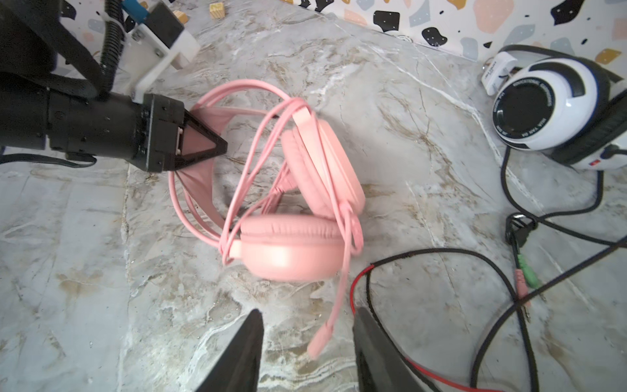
[request] Which direction word would mislead someone about where the pink headphones is relative to the white-and-black over-ear headset, left or right?
[reply] right
[request] To give the pink headphones more sideways clearance from the white-and-black over-ear headset, which way should the pink headphones be slid in the image, right or left?
[reply] left
